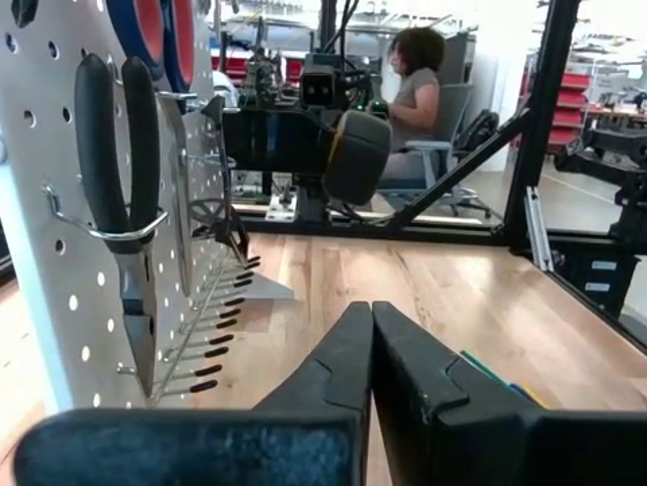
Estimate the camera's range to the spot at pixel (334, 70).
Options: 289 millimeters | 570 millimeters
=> 570 millimeters
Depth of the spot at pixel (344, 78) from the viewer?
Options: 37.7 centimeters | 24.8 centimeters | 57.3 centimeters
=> 57.3 centimeters
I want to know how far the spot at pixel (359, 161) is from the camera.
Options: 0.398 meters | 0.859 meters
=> 0.398 meters
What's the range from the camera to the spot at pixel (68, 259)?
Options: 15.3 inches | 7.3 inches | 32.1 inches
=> 7.3 inches
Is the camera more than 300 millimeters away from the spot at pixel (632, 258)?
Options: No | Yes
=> Yes
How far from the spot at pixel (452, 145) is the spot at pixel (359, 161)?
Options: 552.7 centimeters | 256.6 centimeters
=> 256.6 centimeters
